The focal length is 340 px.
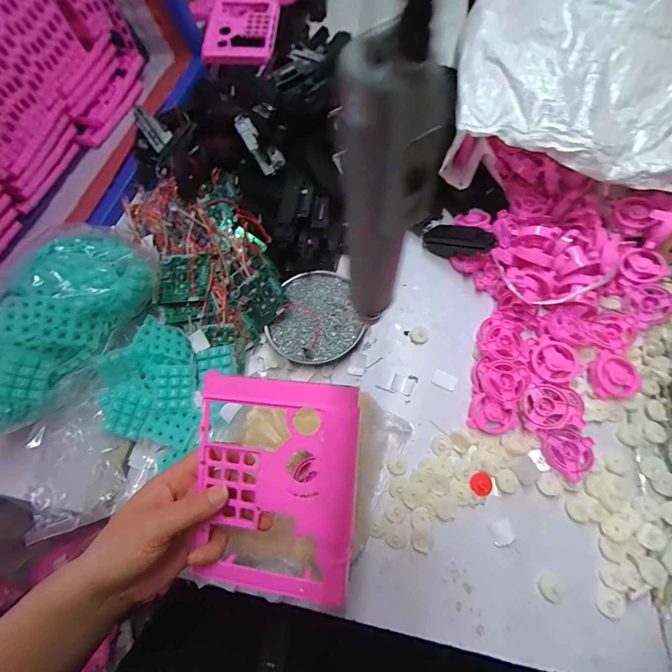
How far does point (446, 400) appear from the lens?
16.49 inches

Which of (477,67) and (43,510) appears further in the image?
(477,67)

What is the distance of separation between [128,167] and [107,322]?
337 mm

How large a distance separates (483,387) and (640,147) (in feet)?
1.056

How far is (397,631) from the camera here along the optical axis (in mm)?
331

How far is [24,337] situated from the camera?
1.248ft

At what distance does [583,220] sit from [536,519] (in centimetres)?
37.8

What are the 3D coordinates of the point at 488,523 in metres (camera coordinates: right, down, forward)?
(0.161, 0.197, 0.358)

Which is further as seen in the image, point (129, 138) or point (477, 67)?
point (129, 138)

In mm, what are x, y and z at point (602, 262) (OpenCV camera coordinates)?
(312, -87, 399)

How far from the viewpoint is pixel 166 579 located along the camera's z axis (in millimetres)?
268

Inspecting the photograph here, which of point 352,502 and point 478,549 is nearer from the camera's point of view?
point 352,502

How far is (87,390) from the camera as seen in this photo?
1.412 ft

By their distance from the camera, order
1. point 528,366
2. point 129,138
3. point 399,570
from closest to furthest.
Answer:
1. point 399,570
2. point 528,366
3. point 129,138

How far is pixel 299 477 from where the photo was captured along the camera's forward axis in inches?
10.21

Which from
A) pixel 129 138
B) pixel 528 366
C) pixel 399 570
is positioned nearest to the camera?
pixel 399 570

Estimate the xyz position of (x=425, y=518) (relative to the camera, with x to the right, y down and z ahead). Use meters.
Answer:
(0.096, 0.194, 0.363)

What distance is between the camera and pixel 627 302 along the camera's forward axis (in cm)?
41.8

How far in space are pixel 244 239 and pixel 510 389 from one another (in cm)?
40.2

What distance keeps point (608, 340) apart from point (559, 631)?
0.308m

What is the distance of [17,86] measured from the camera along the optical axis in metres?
0.514

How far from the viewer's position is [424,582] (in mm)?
344

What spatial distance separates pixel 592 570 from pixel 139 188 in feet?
2.630
